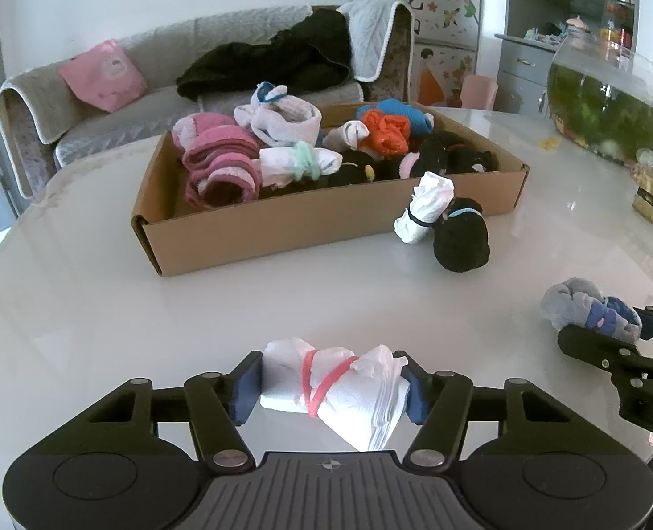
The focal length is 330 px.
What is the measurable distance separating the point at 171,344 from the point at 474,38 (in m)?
1.774

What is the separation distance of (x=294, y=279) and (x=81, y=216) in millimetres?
278

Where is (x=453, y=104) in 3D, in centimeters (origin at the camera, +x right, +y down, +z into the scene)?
(62.6, -81.0, 145.2)

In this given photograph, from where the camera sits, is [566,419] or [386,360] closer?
[566,419]

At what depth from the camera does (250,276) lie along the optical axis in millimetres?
220

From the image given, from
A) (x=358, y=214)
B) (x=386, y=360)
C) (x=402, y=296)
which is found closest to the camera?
(x=386, y=360)

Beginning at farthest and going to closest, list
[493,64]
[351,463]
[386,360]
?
1. [493,64]
2. [386,360]
3. [351,463]

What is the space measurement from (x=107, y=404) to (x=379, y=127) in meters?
0.298

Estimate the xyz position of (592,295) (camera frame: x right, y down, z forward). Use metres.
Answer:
(0.153, 0.015, 0.148)

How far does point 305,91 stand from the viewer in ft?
3.474

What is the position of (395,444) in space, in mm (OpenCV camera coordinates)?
(30, 78, 129)

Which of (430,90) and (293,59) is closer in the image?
(293,59)

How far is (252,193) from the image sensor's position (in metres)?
0.238

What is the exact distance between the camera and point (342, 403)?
119mm

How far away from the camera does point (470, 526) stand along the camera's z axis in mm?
37

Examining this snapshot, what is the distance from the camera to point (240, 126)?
273mm

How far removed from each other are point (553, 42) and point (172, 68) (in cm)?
170.0

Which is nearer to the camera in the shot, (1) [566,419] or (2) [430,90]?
(1) [566,419]

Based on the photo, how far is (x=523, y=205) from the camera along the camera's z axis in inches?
11.63

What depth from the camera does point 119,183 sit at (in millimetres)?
357

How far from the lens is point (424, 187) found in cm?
20.8

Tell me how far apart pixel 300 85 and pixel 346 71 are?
175 millimetres

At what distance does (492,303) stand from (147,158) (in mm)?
457
